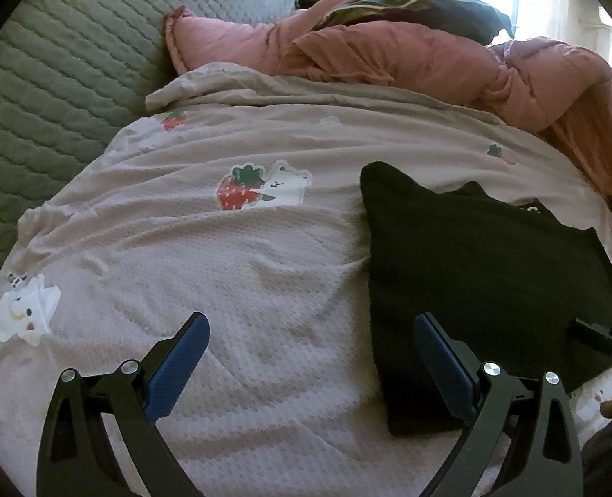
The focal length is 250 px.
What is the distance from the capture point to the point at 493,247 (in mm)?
184

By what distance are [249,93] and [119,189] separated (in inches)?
11.76

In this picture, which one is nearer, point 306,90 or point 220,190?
point 220,190

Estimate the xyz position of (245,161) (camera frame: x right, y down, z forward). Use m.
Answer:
(-0.069, -0.098, 0.266)

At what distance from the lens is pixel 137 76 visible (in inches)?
14.58

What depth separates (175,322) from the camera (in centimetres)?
14.9

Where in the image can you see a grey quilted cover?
(44, 89)

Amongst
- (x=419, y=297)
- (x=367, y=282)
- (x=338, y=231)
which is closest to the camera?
(x=419, y=297)

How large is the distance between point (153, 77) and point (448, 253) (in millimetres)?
669

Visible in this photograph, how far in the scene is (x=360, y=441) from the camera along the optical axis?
4.06 inches

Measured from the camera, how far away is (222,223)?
211 millimetres

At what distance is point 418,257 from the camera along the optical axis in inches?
6.77

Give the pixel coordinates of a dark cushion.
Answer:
(411, 11)

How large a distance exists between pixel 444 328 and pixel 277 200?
0.577 feet

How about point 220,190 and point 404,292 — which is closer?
point 404,292

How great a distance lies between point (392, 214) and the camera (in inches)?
7.68

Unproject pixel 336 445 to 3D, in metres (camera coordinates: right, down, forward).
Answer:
(0.016, 0.103, 0.101)

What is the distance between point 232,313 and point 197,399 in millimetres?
62

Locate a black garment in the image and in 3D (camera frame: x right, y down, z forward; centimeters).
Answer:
[472,272], at (12.7, 1.8, 16.2)

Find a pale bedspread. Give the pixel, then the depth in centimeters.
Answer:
[228, 272], 18.0 centimeters

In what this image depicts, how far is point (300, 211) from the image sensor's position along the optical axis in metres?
0.222
